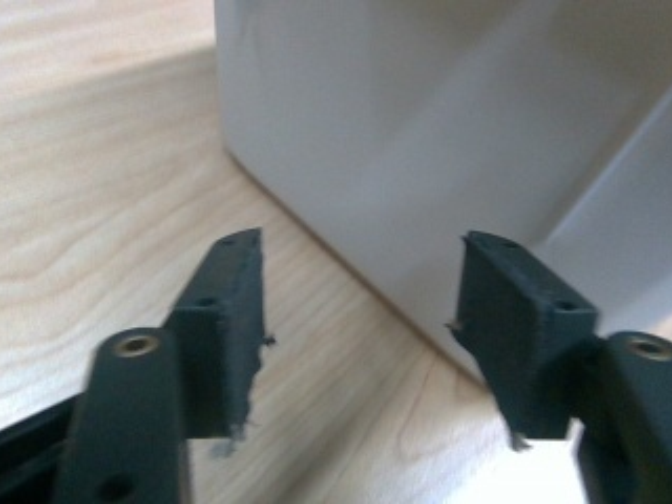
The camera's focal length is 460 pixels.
**Question:** How far from the camera would you say the spot at [217, 433] is, in inches?
**Answer:** about 3.1 inches

**Question:** Say the depth of the spot at [148, 278]. Give it in inches.
**Answer:** about 6.0 inches

**Question:** Guess how far the spot at [620, 397] is from the lens. Give it in inches.
**Answer:** about 2.5 inches

**Question:** Figure out whether the spot at [49, 181] or the spot at [133, 64] is nearer the camera.
**Answer:** the spot at [49, 181]

